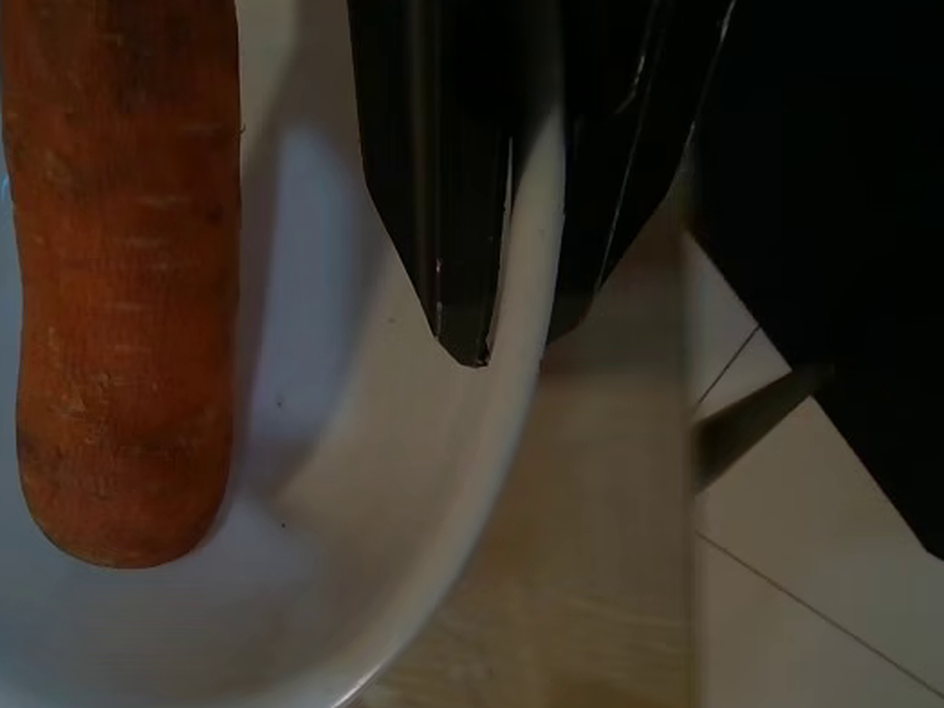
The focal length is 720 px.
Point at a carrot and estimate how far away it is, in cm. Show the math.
Location: (125, 271)
Edges: (21, 285), (239, 277)
Span in pixels = sqrt((239 - 21)**2 + (285 - 277)**2) = 218 px
Real span ~ 3.2 cm
Depth = focal length * real span / span in pixels = 720 * 3.2 / 218 = 10.6 cm
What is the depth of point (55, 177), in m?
0.093
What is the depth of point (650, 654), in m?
0.202
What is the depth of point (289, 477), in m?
0.131
